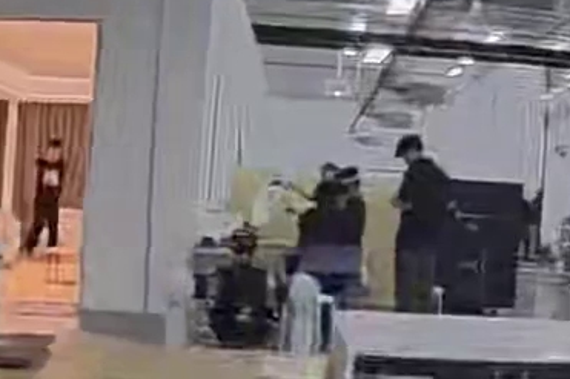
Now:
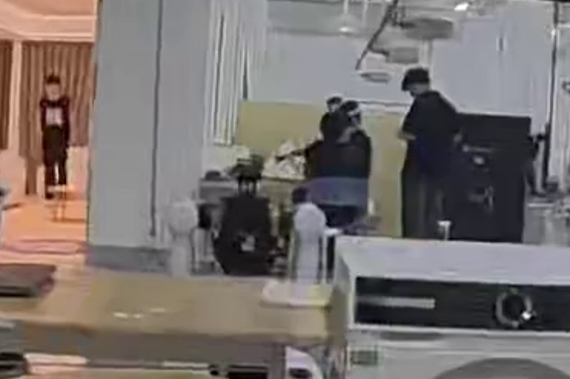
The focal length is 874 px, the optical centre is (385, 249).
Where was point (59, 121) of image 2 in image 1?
[54, 183]
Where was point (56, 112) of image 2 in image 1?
[51, 173]
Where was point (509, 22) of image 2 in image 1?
[502, 87]
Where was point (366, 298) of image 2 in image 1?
[364, 376]
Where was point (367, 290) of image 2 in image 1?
[365, 368]
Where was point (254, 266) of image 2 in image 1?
[249, 337]
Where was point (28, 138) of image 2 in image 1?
[22, 199]
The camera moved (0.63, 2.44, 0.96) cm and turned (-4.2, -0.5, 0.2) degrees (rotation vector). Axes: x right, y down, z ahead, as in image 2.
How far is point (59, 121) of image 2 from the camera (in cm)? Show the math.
Match in image 1: (54, 183)
Lens distortion: too large to triangulate
Estimated depth ≈ 631.0 cm
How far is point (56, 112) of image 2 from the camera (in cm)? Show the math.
Match in image 1: (51, 173)
Lens distortion: too large to triangulate
Estimated depth ≈ 630.2 cm
